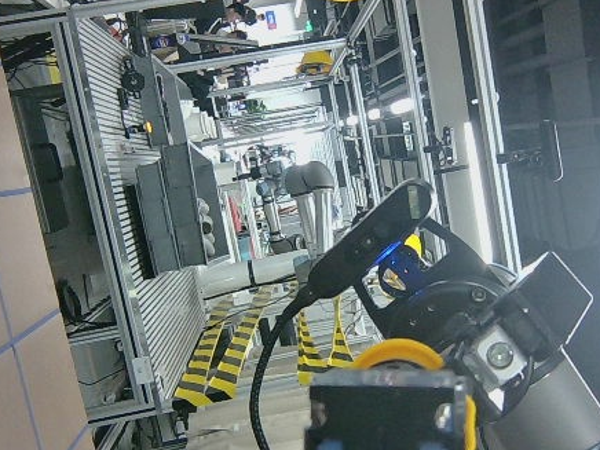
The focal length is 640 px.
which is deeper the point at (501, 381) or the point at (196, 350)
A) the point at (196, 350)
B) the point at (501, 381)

A

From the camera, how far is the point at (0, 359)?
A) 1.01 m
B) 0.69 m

A

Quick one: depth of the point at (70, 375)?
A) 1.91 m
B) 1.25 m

B

